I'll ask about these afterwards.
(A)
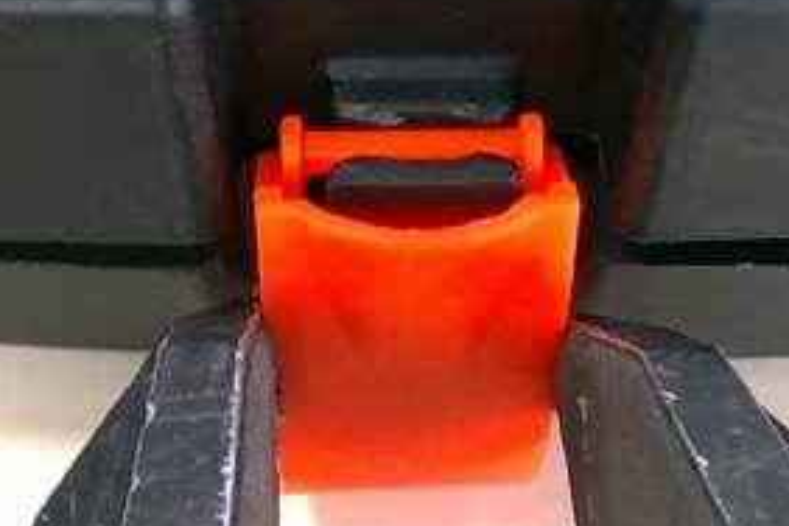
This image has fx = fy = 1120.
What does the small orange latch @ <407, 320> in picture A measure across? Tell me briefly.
It's about 2.6 centimeters across.

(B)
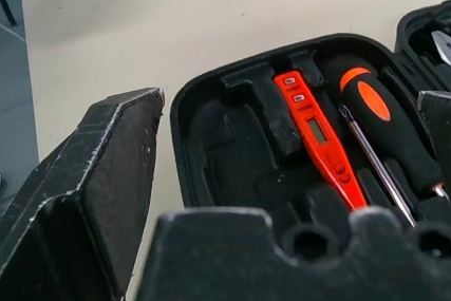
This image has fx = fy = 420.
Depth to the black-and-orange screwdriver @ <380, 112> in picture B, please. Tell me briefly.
23.3 centimeters from the camera.

